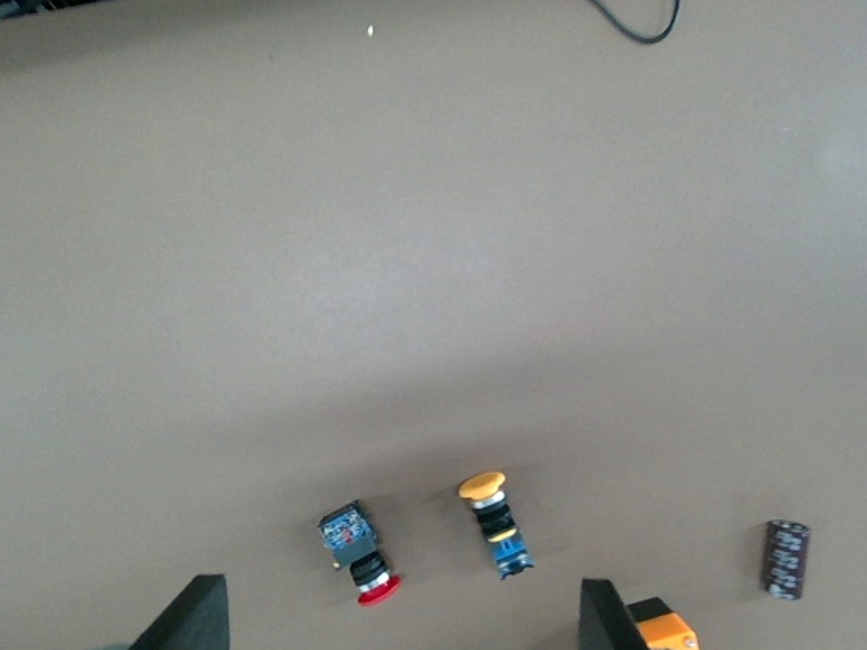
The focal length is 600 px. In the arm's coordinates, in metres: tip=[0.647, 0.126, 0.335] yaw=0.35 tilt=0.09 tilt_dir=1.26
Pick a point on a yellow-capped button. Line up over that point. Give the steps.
Yellow-capped button: at (479, 489)
Where the gripper would land: (410, 429)
Error right in the image: about 0.055 m
Error up in the image: about -0.046 m
Image right, in the arm's axes = (cos(yaw), sin(yaw)) = (cos(0.35), sin(0.35)) = (0.939, 0.343)
Image up, in the arm's axes = (-sin(yaw), cos(yaw)) = (-0.343, 0.939)
Move = error right * image right + error up * image up = 0.055 * (0.939, 0.343) + (-0.046) * (-0.343, 0.939) = (0.067, -0.024) m
Goal = tip + move = (0.647, 0.126) + (0.067, -0.024) = (0.714, 0.102) m
Length of the move = sqrt(0.067^2 + (-0.024)^2) = 0.071 m
Already lined up (within 0.02 m)? 0.071 >= 0.02, so no
